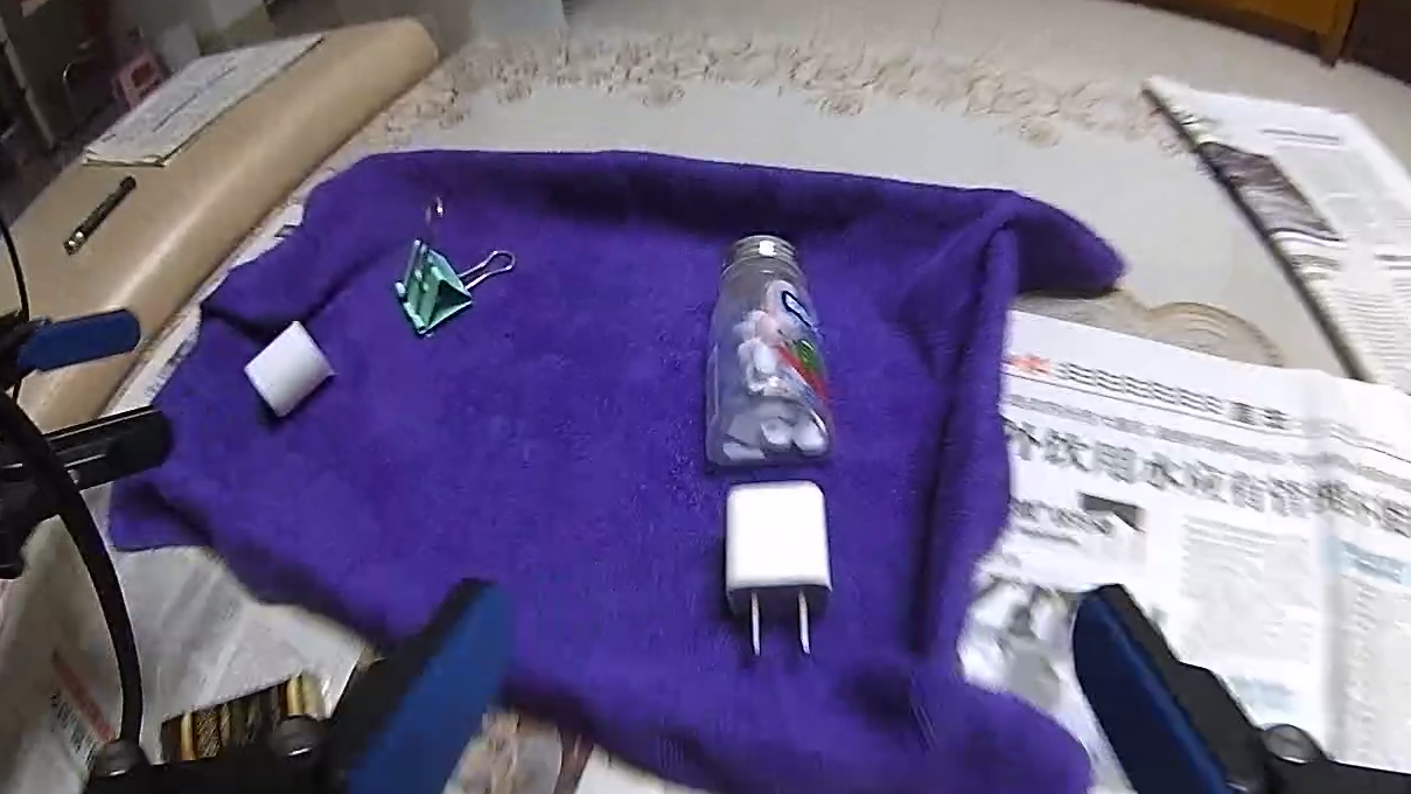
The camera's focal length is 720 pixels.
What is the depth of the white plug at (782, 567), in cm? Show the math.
Physical size ≈ 2.7 cm
Opposite edges: (725, 569), (829, 567)
Size in pixels = √((829 - 725)² + (569 - 567)²) = 104 px
Distance from the camera = focal length × physical size / size in pixels = 720 × 2.7 / 104 = 18.7 cm
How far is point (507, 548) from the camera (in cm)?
21.5
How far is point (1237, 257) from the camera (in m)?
0.30
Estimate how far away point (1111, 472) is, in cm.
22.6
